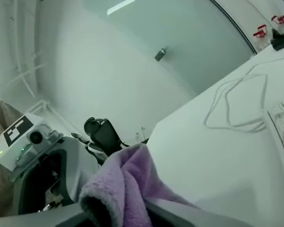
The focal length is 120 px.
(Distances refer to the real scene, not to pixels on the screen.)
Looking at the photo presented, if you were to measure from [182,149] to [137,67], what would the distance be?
5.537ft

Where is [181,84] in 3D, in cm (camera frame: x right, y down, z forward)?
(52.4, -38.7, 161.1)

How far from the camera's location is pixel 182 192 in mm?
154

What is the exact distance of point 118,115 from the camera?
245.3 cm

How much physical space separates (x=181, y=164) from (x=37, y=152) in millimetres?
234

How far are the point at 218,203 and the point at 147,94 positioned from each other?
1.859 metres

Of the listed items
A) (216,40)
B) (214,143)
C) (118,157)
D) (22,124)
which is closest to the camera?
(118,157)

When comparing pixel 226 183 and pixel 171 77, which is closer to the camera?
pixel 226 183

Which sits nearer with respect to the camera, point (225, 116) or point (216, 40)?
point (225, 116)

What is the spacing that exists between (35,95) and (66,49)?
2.350m

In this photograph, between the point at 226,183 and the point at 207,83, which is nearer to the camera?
the point at 226,183

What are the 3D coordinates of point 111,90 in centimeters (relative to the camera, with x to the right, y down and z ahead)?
(-54.1, -42.2, 219.4)

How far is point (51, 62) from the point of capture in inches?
96.82

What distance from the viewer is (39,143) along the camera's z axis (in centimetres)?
11.9

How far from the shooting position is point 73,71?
2.336m

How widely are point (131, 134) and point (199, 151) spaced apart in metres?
2.447

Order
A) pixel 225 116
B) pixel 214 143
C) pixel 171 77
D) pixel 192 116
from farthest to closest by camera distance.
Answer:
1. pixel 171 77
2. pixel 192 116
3. pixel 225 116
4. pixel 214 143

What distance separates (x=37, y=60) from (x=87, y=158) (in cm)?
400.5

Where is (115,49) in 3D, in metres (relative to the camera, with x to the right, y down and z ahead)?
(-0.373, -0.965, 1.724)

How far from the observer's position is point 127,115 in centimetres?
234.9

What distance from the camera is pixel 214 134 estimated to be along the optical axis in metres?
0.202

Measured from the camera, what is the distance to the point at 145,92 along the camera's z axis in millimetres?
1924

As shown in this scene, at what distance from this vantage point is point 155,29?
1351mm
